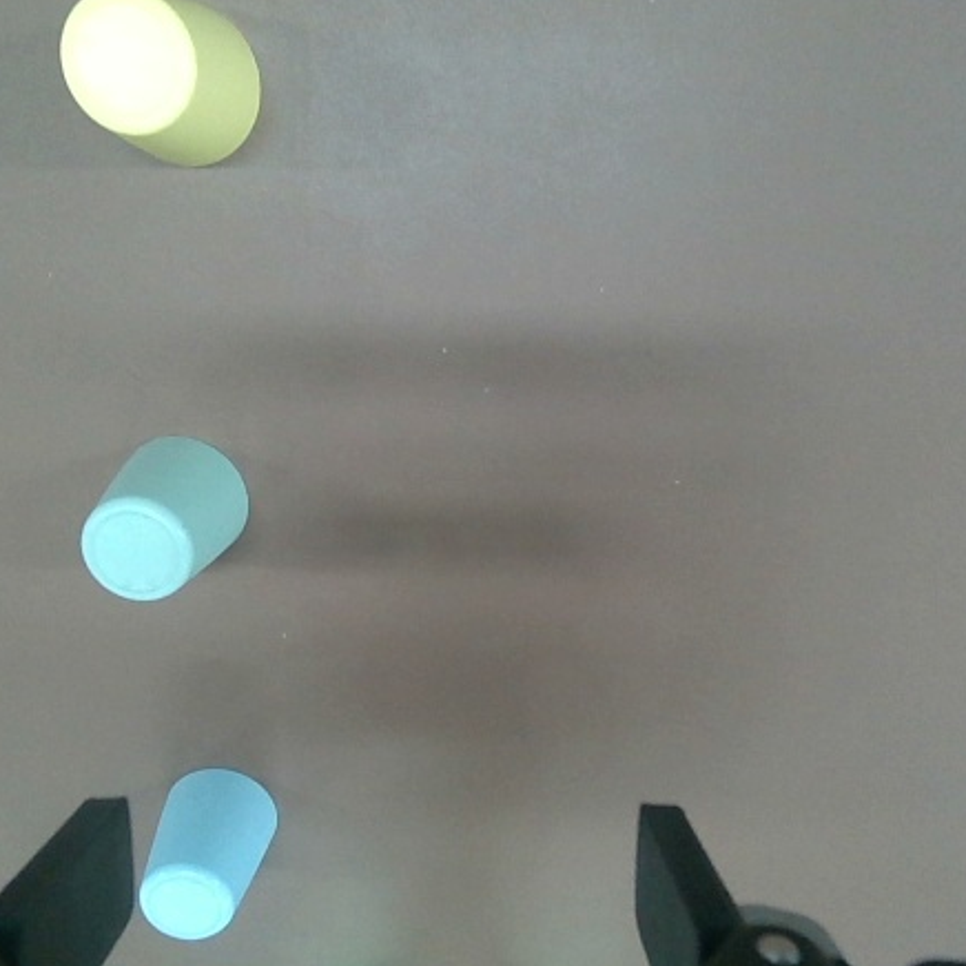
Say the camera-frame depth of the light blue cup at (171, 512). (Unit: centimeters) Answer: It's roughly 41.5 centimetres from the lens.
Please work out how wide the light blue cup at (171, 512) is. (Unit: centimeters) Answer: Maybe 6.5 centimetres.
